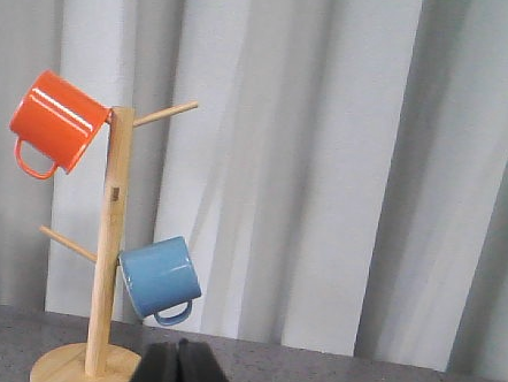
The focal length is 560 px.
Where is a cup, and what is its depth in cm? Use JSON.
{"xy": [58, 119], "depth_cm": 50.3}
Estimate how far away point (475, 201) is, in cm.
64.2
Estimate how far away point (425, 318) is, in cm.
70.2
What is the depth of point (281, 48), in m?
0.630
